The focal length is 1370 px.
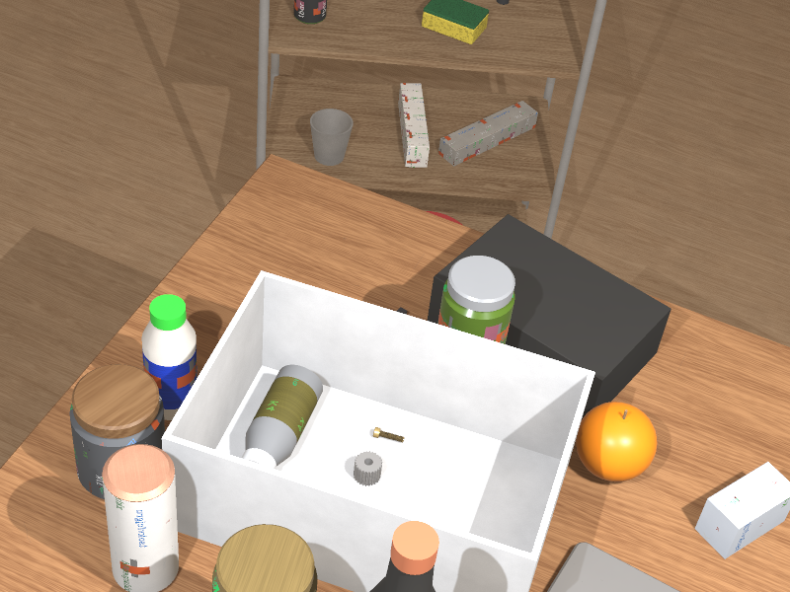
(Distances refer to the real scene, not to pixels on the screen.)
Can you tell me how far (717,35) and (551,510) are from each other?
2.477 meters

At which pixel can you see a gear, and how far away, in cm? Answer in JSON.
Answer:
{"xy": [367, 468], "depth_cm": 117.2}

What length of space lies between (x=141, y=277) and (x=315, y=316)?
1414 mm

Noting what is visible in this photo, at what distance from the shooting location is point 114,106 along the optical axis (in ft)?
9.514

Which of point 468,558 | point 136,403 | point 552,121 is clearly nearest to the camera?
point 468,558

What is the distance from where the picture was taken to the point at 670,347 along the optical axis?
1.334m

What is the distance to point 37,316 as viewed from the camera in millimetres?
2463

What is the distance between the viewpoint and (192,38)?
10.144ft

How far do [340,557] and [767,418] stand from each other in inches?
17.67

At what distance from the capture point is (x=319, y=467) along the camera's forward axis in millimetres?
1192

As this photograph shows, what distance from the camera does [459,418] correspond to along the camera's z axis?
1.229m

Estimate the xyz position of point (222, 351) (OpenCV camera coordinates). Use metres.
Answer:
(-0.142, 0.046, 1.127)

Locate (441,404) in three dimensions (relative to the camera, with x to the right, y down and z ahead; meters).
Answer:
(0.042, 0.097, 1.223)

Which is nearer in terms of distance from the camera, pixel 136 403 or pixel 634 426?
pixel 136 403

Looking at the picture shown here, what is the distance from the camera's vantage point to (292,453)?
120.0 cm

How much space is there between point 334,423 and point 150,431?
18.8 centimetres

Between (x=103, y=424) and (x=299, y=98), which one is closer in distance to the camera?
(x=103, y=424)

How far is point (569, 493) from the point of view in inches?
47.22
